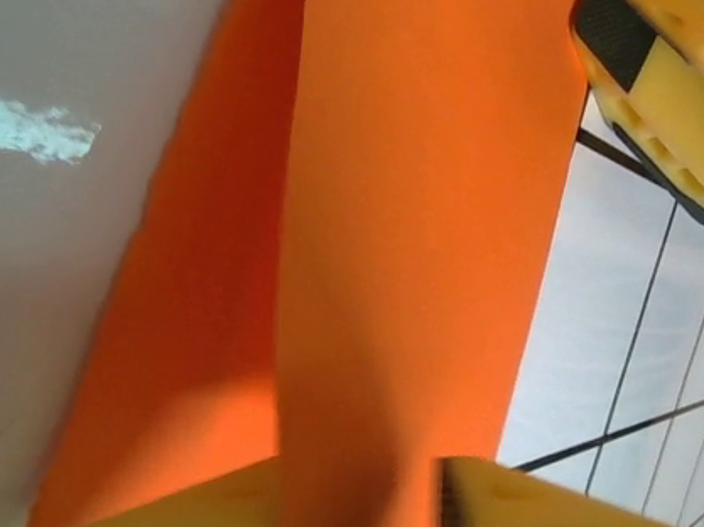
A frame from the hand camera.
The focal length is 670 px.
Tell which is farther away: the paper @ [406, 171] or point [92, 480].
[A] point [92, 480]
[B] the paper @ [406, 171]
B
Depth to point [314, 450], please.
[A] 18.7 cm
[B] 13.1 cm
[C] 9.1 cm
C
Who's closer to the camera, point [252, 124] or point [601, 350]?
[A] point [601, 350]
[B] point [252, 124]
B
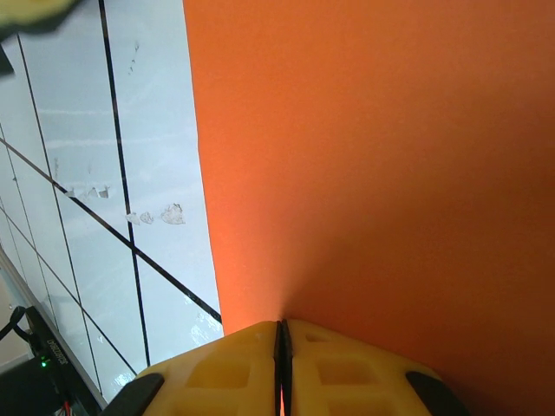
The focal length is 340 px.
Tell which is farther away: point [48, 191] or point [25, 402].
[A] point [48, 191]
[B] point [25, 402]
B
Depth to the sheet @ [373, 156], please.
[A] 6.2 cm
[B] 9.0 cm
A
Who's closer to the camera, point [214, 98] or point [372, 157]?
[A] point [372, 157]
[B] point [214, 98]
A
